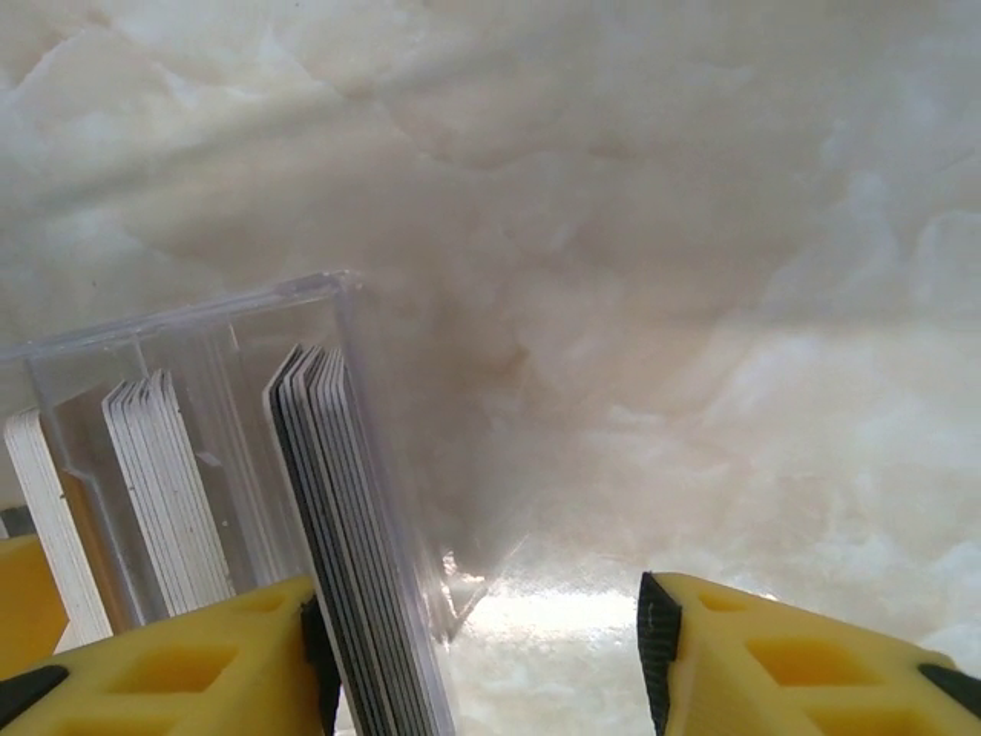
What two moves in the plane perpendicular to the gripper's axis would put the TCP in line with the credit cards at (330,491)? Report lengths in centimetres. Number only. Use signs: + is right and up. -2.0, +2.8
